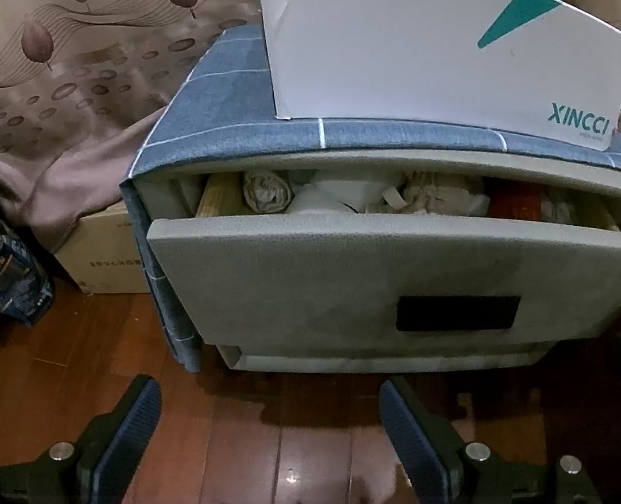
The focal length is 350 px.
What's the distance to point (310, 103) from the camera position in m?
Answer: 0.226
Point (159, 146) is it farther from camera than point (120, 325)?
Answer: Nope
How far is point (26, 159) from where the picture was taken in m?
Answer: 0.530
